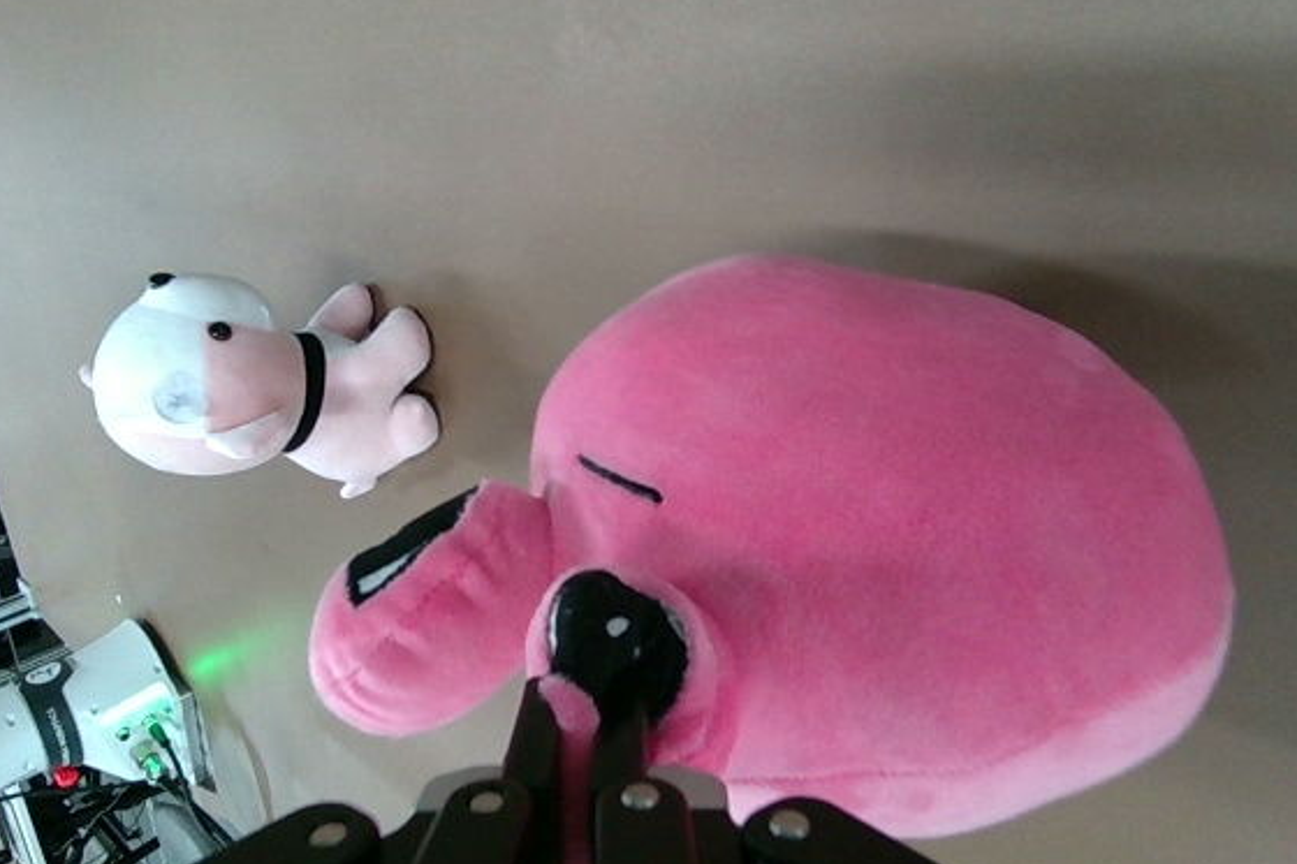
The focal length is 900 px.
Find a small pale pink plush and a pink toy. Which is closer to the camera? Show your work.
Small pale pink plush: at (204, 385), depth ≈ 45.6 cm
Pink toy: at (853, 522), depth ≈ 18.3 cm
Compare the depths: 18.3 < 45.6
Closer: pink toy
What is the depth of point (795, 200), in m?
0.362
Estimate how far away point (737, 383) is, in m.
0.207
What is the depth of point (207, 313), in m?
0.465
